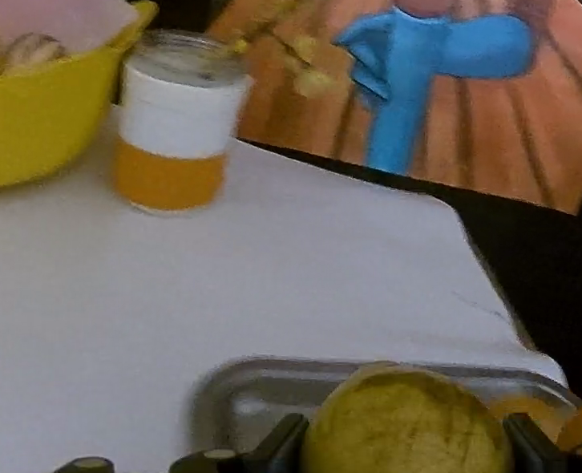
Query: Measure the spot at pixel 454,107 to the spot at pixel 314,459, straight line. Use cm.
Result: 69.5
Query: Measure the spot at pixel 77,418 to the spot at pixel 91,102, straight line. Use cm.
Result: 20.5
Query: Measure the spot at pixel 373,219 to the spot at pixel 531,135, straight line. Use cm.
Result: 43.4
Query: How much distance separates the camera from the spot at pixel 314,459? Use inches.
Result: 4.8
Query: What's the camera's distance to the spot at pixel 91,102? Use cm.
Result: 35.9
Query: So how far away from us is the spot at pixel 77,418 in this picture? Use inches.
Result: 9.3
